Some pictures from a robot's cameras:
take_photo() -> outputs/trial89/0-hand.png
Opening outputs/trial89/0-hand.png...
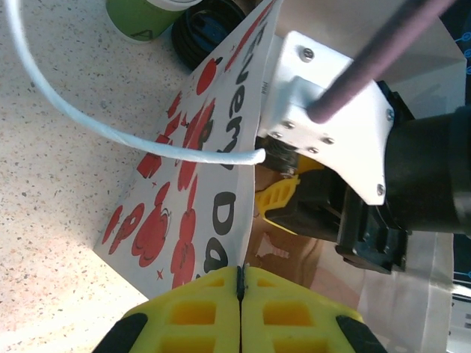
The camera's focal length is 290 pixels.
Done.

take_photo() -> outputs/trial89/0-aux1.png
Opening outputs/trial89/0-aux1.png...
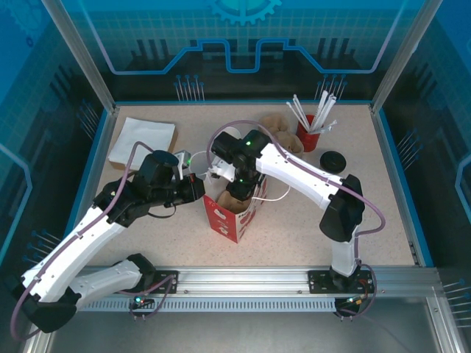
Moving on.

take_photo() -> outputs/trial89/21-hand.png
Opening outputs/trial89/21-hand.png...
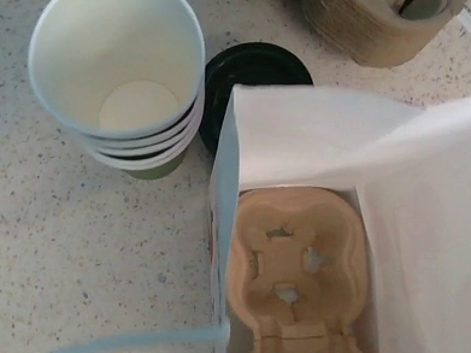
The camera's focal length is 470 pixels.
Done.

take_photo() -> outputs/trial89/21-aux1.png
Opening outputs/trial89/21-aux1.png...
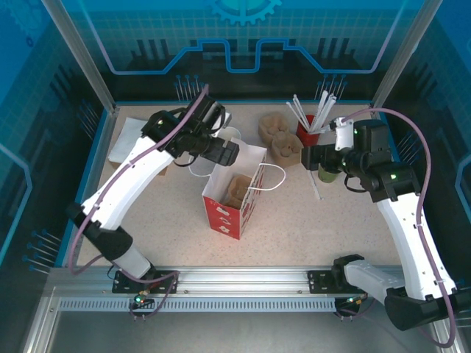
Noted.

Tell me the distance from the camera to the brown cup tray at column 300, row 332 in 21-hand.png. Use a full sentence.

Looking through the camera, the brown cup tray at column 300, row 332 in 21-hand.png is about 324 millimetres away.

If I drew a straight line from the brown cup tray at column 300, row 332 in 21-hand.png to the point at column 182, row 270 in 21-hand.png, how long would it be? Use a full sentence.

The 3D distance between the brown cup tray at column 300, row 332 in 21-hand.png and the point at column 182, row 270 in 21-hand.png comes to 110 millimetres.

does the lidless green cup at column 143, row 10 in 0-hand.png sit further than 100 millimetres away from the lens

yes

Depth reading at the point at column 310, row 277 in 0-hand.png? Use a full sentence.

The z-distance from the camera to the point at column 310, row 277 in 0-hand.png is 228 millimetres.

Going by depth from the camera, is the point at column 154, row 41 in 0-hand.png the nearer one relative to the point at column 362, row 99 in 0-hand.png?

no

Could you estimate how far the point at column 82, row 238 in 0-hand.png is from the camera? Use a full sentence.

The image puts the point at column 82, row 238 in 0-hand.png at a depth of 291 millimetres.

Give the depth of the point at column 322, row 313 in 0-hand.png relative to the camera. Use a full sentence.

From the look of it, the point at column 322, row 313 in 0-hand.png is 64 millimetres from the camera.

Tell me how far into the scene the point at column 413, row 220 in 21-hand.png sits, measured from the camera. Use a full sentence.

The estimated depth of the point at column 413, row 220 in 21-hand.png from the camera is 274 millimetres.

